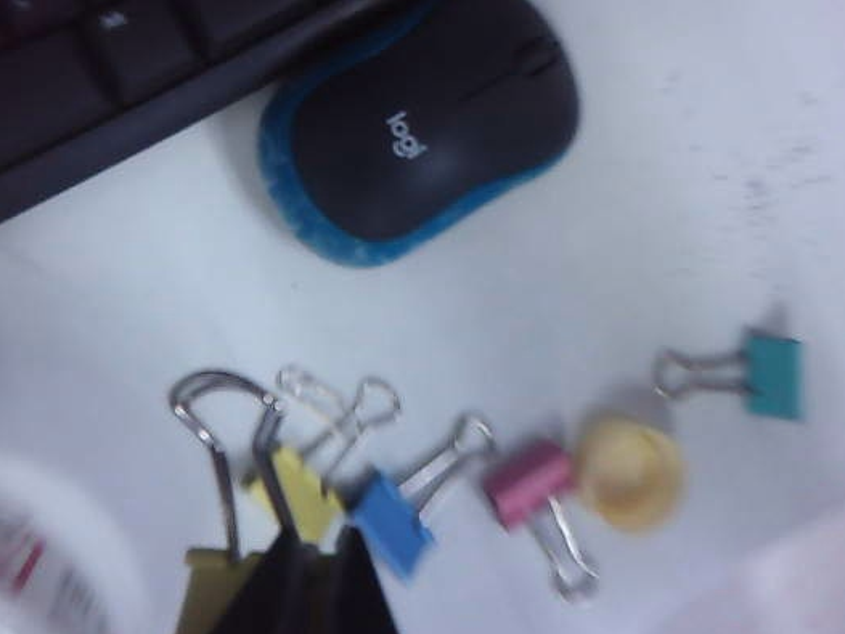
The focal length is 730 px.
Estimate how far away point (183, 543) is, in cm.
19.6
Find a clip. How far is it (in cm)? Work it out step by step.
Position in the image: (771, 360)
Endpoints: (661, 356), (798, 381)
Apparent size = √((798 − 661)² + (381 − 356)²) = 139 px
Real size ≈ 4.3 cm
Distance from the camera = focal length × real size ÷ apparent size = 730 × 4.3 ÷ 139 = 22.6 cm
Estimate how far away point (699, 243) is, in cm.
24.0
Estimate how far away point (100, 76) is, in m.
0.172
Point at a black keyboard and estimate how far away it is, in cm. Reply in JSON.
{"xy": [65, 15], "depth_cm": 16.7}
